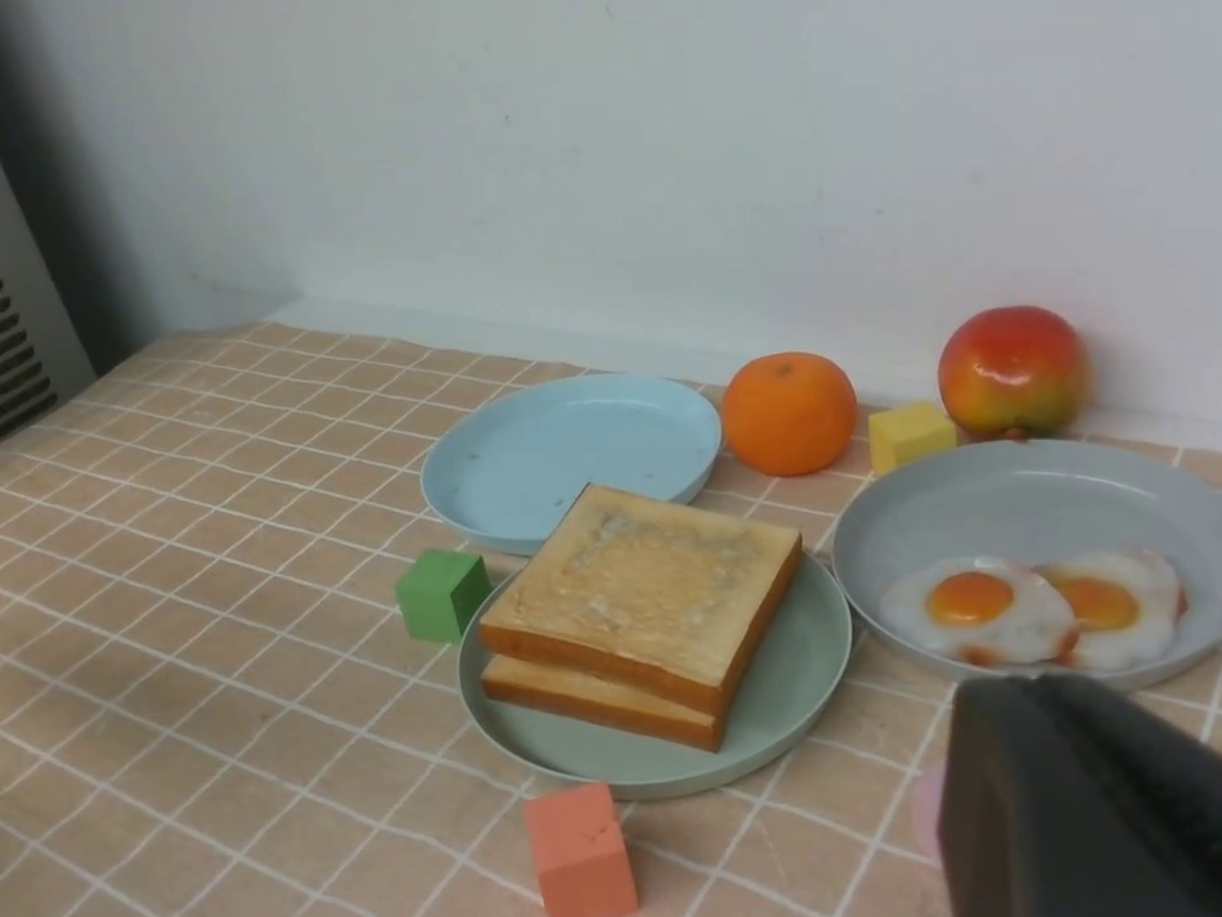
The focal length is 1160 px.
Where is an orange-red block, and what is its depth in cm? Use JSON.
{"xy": [583, 853], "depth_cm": 44.0}
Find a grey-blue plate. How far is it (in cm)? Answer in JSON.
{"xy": [1042, 515], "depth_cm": 58.9}
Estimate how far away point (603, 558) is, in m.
0.569
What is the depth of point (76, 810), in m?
0.556
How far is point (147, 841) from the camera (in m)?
0.531
